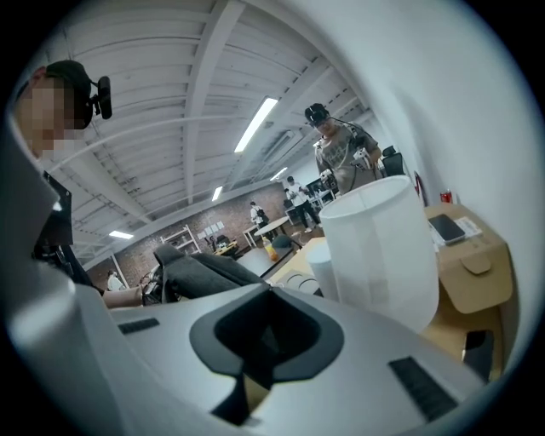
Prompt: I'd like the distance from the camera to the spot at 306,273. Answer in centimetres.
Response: About 58.6 cm

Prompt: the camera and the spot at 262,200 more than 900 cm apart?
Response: No

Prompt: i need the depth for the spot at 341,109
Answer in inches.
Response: About 113.6 in

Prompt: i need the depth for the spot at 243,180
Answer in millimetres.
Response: About 5303 mm

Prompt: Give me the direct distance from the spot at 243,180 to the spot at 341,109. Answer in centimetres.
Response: About 440.5 cm

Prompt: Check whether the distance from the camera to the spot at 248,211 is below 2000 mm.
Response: No

